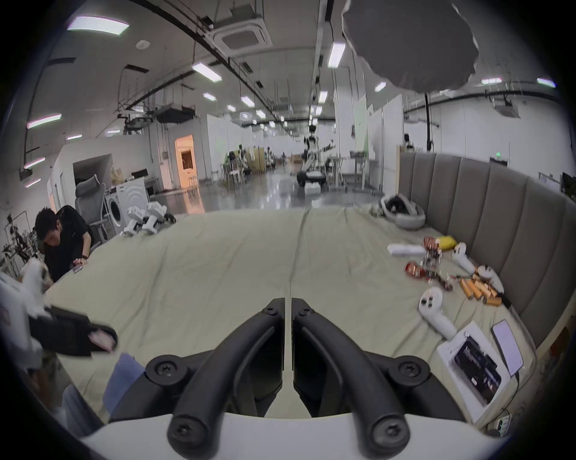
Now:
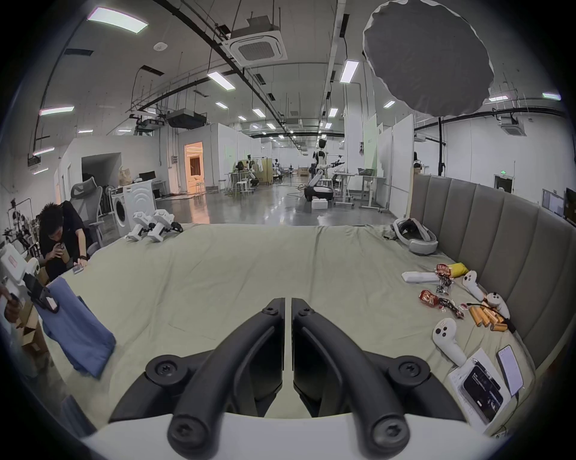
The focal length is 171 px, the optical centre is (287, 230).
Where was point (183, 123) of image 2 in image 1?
[171, 118]
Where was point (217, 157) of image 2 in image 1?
[209, 149]
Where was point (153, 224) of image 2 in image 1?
[147, 217]
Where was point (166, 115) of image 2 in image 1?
[154, 111]
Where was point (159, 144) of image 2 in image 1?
[149, 141]
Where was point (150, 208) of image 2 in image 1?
[144, 203]
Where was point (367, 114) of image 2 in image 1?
[357, 97]
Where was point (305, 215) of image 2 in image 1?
[299, 200]
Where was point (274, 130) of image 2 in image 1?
[264, 118]
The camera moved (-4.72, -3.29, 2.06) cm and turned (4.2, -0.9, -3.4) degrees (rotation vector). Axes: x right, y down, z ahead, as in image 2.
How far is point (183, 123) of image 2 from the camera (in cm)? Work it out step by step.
Same point in image 1: (171, 118)
Lens distortion: too large to triangulate
Estimated depth ≈ 522.7 cm
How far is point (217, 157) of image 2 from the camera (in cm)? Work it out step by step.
Same point in image 1: (209, 149)
Lens distortion: too large to triangulate
Estimated depth ≈ 628.3 cm
